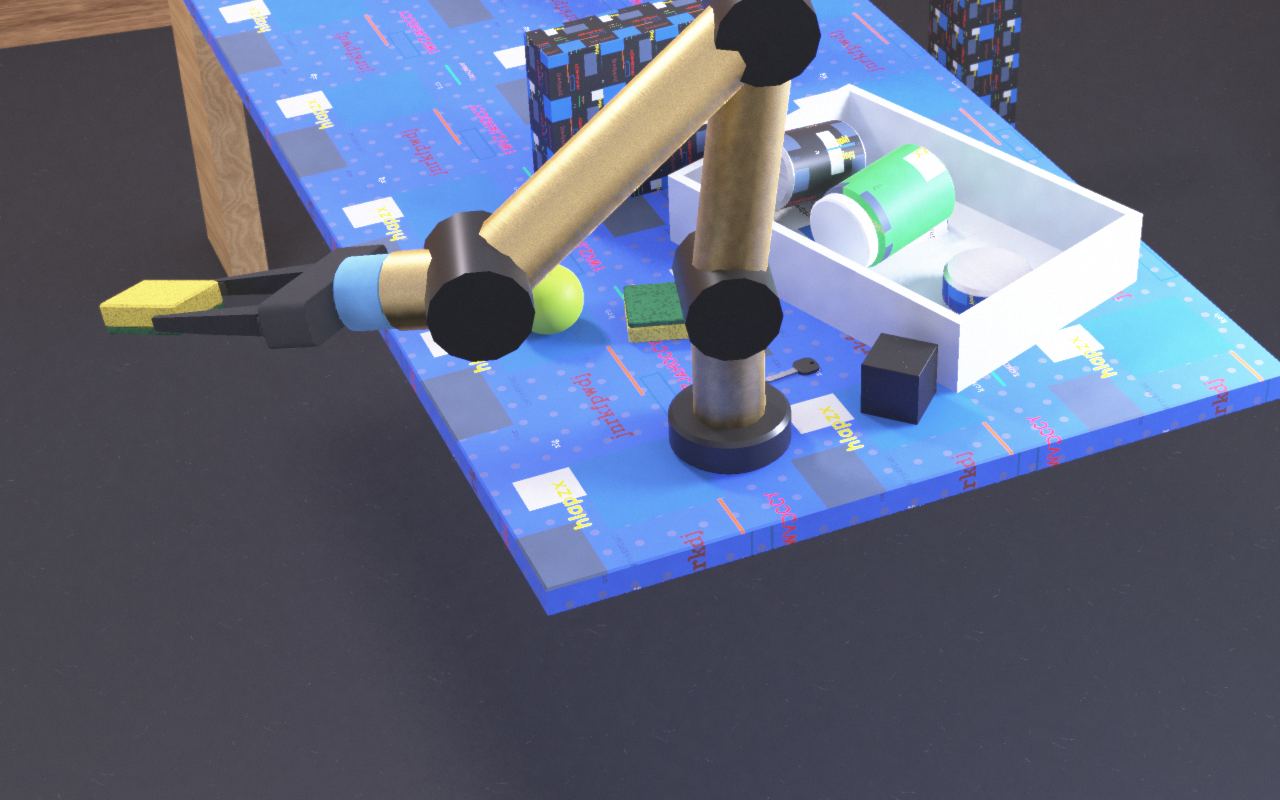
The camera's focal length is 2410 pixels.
The jar at column 884, row 206 has a depth from the camera of 2.27 metres.
The distance between the lens and the can at column 817, row 161 is 2.34 metres.
The cube at column 899, row 378 sits 2.12 metres from the camera.
